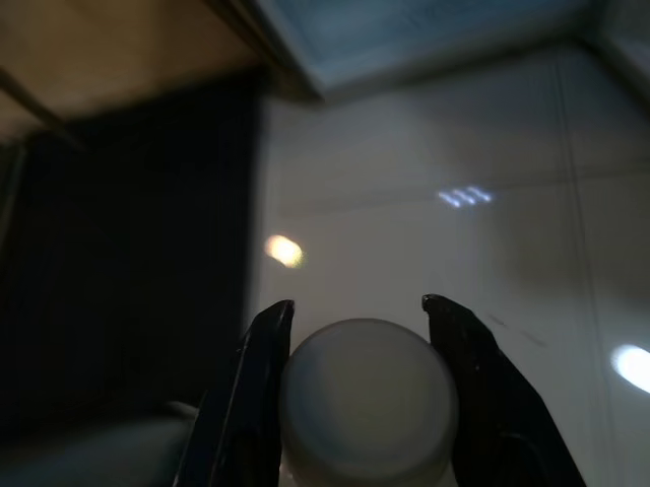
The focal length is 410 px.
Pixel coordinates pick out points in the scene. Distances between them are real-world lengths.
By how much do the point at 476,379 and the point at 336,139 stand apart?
75.0cm

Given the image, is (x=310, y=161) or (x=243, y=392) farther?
(x=310, y=161)

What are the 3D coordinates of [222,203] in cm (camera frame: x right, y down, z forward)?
(-20.5, -6.7, 82.8)

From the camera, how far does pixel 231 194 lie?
828mm

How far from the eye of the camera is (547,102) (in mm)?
676

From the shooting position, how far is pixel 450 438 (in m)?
0.072

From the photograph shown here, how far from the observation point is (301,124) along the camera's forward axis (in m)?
0.823

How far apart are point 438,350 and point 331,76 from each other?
722mm

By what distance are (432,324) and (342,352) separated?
0.026 m

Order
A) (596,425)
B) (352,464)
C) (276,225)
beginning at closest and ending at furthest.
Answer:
1. (352,464)
2. (596,425)
3. (276,225)

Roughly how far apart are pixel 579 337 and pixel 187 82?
907 millimetres

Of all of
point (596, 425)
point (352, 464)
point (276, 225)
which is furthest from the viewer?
point (276, 225)

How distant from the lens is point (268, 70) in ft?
2.751

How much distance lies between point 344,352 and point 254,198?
2.451 feet

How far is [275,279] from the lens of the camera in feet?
2.448

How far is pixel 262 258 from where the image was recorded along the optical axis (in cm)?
76.8

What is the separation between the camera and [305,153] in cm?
80.3

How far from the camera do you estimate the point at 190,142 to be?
0.887m

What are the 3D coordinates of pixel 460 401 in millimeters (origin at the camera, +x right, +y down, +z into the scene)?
(26, 31, 78)

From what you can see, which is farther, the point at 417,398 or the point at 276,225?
the point at 276,225

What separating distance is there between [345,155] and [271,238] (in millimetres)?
210

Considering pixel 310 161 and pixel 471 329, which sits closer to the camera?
pixel 471 329

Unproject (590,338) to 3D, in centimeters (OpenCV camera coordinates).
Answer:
(34.8, 13.3, 53.7)
